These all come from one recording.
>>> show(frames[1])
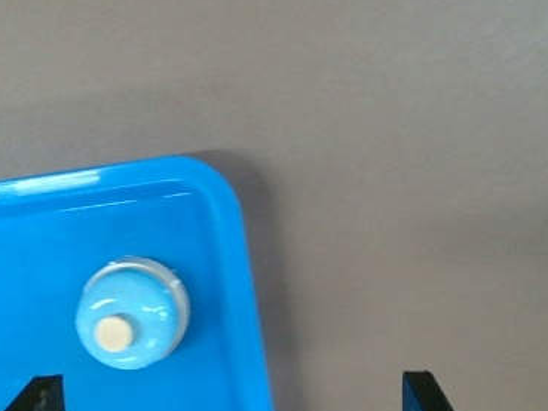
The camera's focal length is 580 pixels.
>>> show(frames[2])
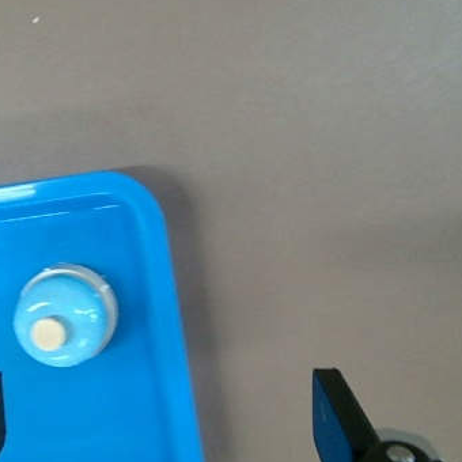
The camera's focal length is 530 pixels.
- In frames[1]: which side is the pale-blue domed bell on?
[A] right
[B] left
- B
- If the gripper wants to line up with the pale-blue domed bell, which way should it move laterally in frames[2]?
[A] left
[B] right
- A
